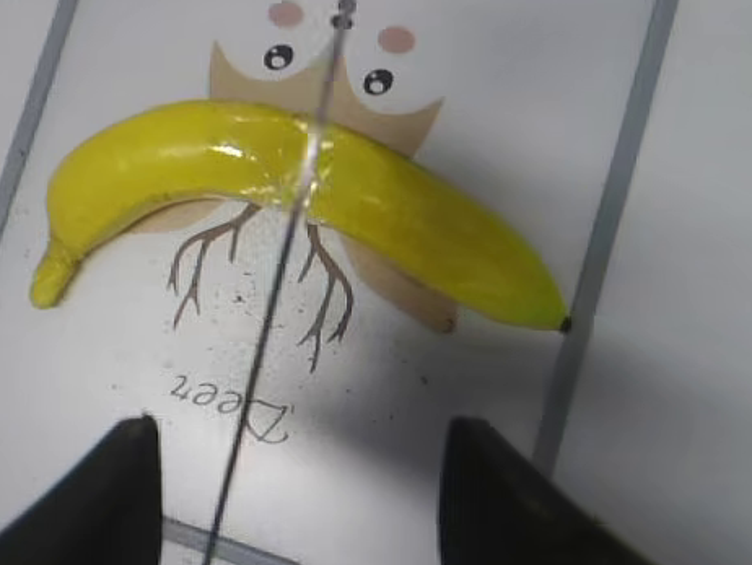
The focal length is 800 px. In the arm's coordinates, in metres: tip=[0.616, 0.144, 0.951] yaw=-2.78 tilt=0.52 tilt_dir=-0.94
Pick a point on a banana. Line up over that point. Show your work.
Banana: pixel (196, 150)
Where the gripper would land: (361, 422)
Gap right in the picture ≈ -0.052 m
Gap up in the picture ≈ 0.088 m
Picture right, in the arm's axes = (cos(yaw), sin(yaw)) = (cos(-2.78), sin(-2.78)) = (-0.935, -0.354)
Picture up, in the arm's axes = (-sin(yaw), cos(yaw)) = (0.354, -0.935)
Move = gap right × picture right + gap up × picture up = -0.052 × (-0.935, -0.354) + 0.088 × (0.354, -0.935) = (0.080, -0.064) m
Target = tip + move = (0.616, 0.144) + (0.080, -0.064) = (0.696, 0.080) m
Distance to move = √(0.080² + (-0.064)²) = 0.102 m
Lined up to begin with (within 0.02 m)? 0.102 ≥ 0.02, so no
